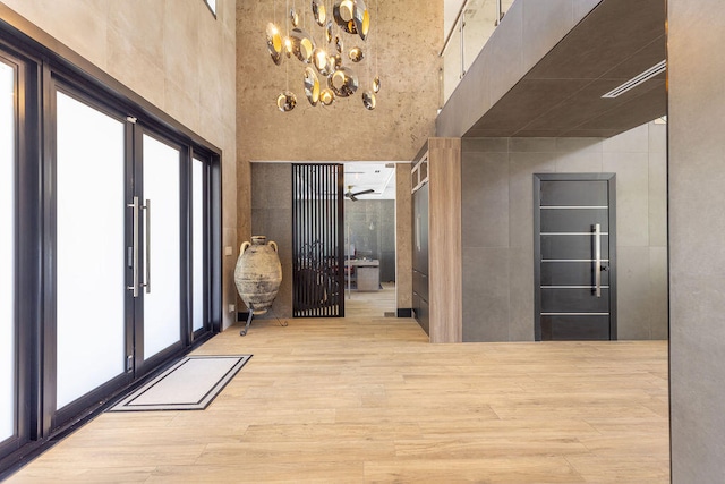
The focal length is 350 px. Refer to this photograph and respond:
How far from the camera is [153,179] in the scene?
3.75 metres

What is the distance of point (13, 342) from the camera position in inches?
86.2

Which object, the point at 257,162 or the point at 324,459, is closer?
the point at 324,459

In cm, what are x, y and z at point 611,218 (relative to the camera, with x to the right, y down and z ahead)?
(327, -31, 462)

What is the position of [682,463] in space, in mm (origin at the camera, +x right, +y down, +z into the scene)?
(1304, 900, 1434)

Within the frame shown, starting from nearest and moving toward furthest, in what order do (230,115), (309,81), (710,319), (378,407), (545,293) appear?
(710,319), (378,407), (309,81), (545,293), (230,115)

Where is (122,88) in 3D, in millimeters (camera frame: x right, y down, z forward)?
(-2037, -1300, 2992)

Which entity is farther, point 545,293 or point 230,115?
point 230,115

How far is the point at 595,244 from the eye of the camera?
15.1ft

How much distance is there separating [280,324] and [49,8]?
4.45 meters

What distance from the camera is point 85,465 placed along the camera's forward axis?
209 cm

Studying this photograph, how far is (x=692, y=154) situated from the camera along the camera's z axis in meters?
1.40

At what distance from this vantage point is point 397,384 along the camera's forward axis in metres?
3.19

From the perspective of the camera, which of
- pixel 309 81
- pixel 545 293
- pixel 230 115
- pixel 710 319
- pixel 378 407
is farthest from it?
pixel 230 115

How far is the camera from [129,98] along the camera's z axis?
10.1 feet

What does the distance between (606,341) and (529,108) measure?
3200 mm

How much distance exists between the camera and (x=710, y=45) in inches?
52.4

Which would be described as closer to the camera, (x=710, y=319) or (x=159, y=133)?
(x=710, y=319)

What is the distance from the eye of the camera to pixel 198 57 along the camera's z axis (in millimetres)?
4422

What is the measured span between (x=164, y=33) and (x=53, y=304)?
9.42ft

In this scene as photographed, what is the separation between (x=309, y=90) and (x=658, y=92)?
3.24m

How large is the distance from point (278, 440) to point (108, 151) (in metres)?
2.76

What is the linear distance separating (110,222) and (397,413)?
2878 millimetres
